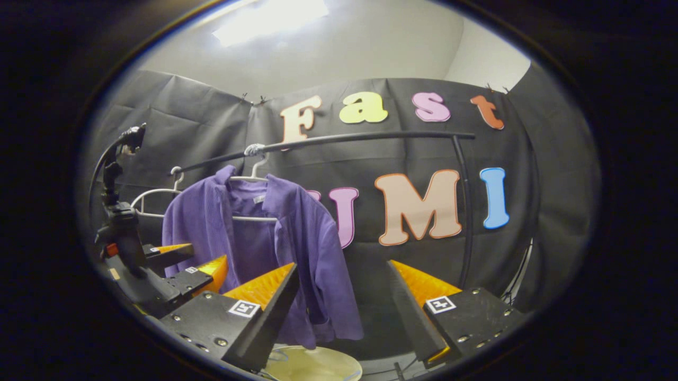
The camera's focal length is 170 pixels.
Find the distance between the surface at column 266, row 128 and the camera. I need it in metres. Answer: Roughly 0.863m.
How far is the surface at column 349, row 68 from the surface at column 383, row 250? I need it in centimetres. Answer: Roughly 136.7cm.
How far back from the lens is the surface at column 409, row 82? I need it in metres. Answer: Roughly 0.733m.
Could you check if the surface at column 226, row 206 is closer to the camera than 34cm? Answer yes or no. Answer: Yes.
